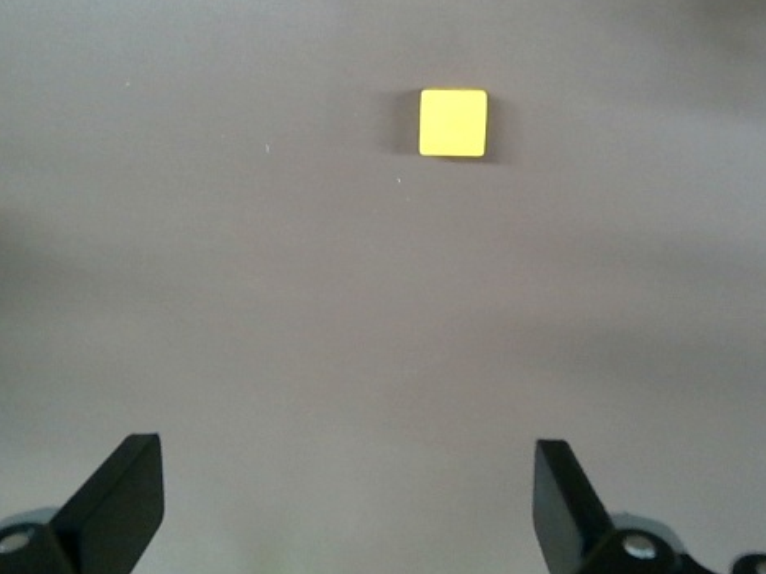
Q1. In the direction the fingers point, how far is the yellow block at (x=451, y=110) ahead of the jaws? Use a full sentence.
A1. The forward distance from the fingertips along the gripper's axis to the yellow block at (x=451, y=110) is 326 mm.

Q2. According to the camera on the gripper, do we move up or down to point at the yellow block at (x=451, y=110)? Use a full sentence.
A2. Aiming the end effector at the yellow block at (x=451, y=110) requires, in the camera image, a move up.

Q3. Gripper needs to go left or right to reach the yellow block at (x=451, y=110)? Use a full sentence.
A3. Horizontally, the yellow block at (x=451, y=110) is offset from the gripper to the right.

